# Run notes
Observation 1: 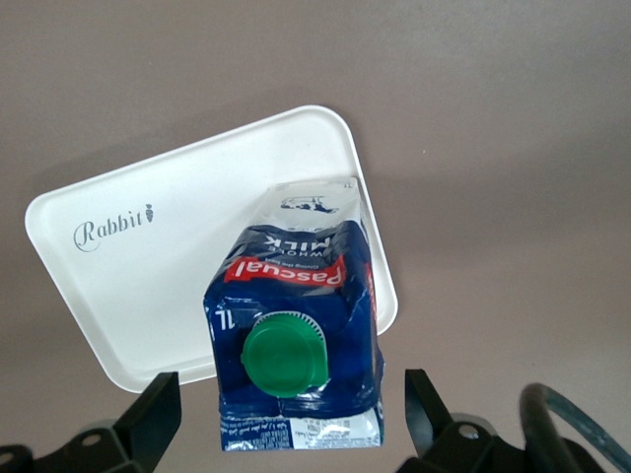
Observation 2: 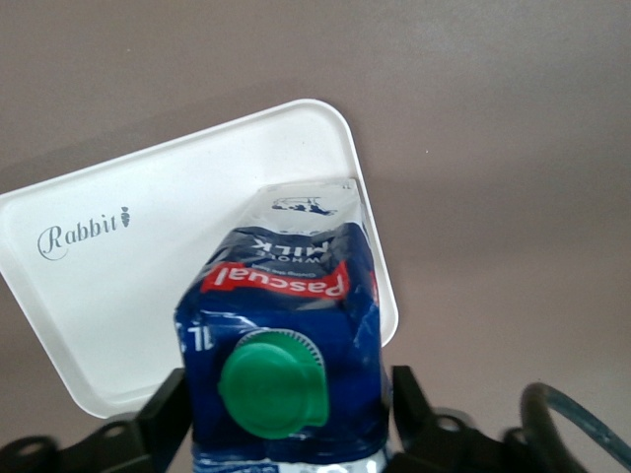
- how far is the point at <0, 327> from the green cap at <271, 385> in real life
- 34.4 cm
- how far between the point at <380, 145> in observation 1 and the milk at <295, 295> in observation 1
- 20.3 cm
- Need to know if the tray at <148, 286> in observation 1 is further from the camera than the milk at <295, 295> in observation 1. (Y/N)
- Y
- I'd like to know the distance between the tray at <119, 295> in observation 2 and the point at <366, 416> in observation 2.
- 27.4 cm
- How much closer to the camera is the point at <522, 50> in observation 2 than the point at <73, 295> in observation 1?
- 8.1 cm
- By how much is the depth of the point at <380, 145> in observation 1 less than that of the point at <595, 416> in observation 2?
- 5.1 cm
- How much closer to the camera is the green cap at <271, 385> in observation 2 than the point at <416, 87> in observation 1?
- 18.5 cm
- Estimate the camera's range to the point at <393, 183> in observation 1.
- 32.8 cm
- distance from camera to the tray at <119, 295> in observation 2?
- 32.6 cm
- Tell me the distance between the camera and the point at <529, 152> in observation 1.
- 31.6 cm
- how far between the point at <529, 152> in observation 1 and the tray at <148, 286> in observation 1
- 35.9 cm
